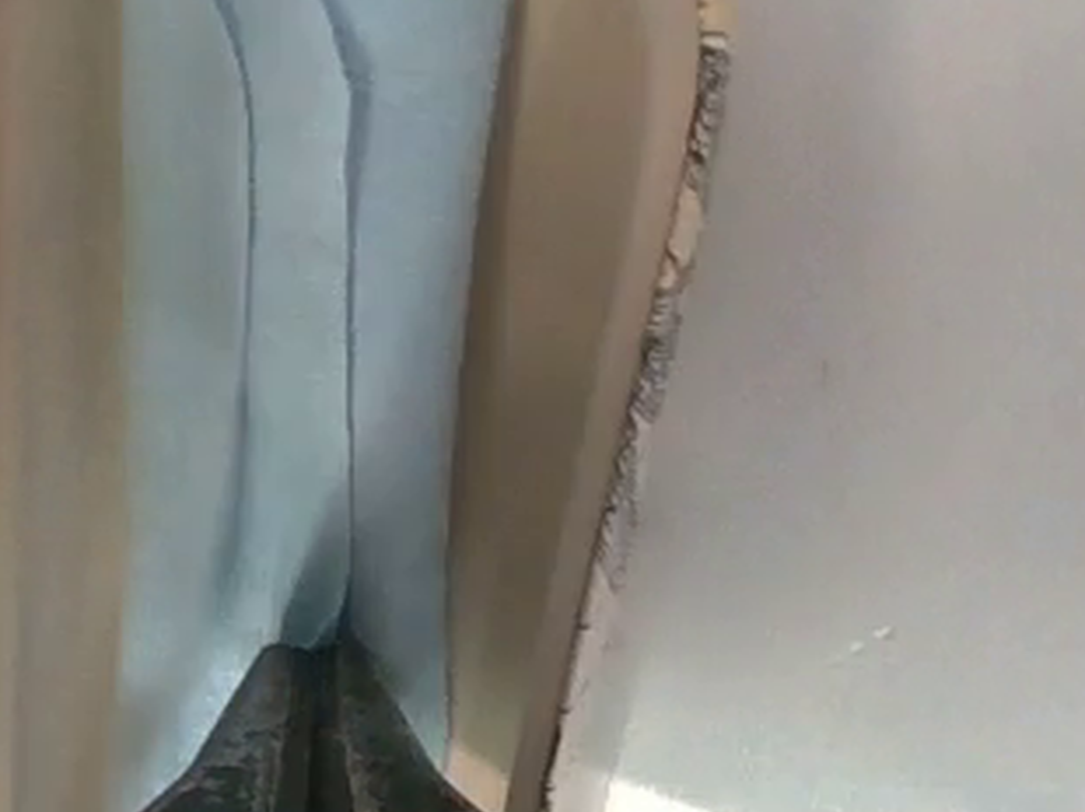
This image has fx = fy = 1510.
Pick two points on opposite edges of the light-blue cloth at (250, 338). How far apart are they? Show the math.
Actual size: about 2.8 cm
Edge pixels: (126, 337), (458, 341)
Size in pixels = sqrt((458 - 126)^2 + (341 - 337)^2) = 332 px
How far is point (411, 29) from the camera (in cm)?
10.9
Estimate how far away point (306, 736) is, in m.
0.12
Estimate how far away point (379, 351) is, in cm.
12.2
